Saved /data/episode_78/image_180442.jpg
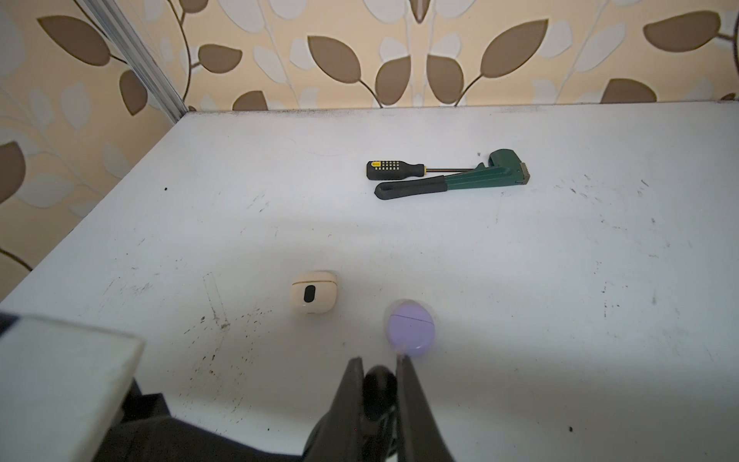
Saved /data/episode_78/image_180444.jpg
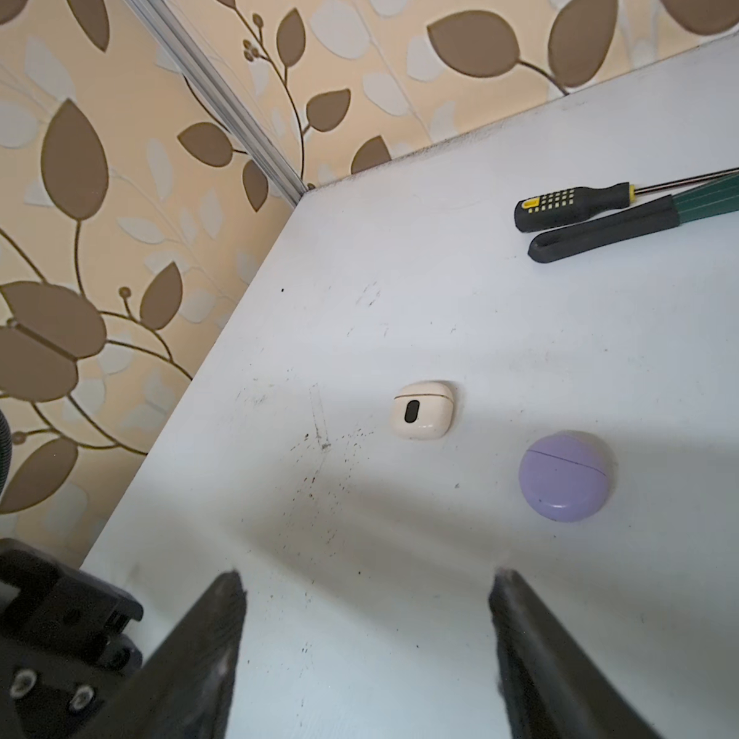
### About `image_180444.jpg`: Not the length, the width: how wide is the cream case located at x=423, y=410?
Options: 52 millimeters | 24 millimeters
52 millimeters

